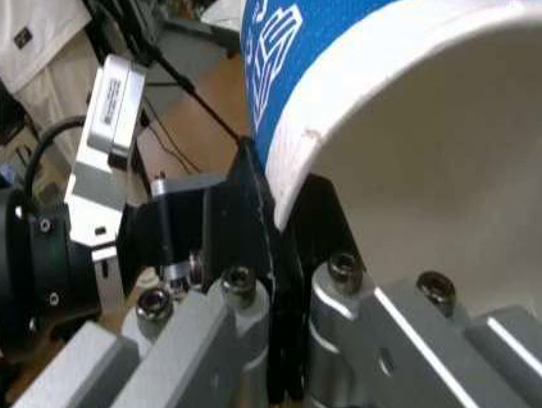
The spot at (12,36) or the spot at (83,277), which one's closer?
The spot at (83,277)
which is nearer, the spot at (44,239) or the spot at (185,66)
The spot at (44,239)
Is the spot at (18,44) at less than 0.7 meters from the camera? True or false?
False
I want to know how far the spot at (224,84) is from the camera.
About 2.650 meters
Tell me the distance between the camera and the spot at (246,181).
About 0.125 meters
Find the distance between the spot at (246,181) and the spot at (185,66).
About 3.343 meters
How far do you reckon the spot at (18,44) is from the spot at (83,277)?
About 1.050 meters
